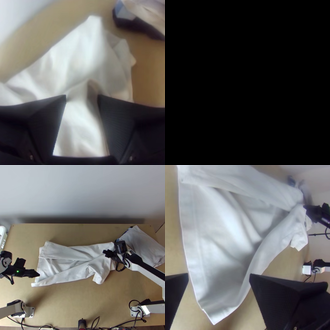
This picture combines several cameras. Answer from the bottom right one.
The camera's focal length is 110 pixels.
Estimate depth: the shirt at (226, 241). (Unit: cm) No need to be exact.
About 18 centimeters from the camera.
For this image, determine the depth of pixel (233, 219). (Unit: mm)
Roughly 198 millimeters from the viewpoint.
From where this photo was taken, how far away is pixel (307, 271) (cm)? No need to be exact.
Roughly 59 centimeters from the viewpoint.
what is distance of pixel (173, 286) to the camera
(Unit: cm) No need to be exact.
6 centimeters, roughly.
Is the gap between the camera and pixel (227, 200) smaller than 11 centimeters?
No
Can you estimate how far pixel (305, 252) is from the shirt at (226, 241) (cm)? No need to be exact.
About 65 centimeters apart.
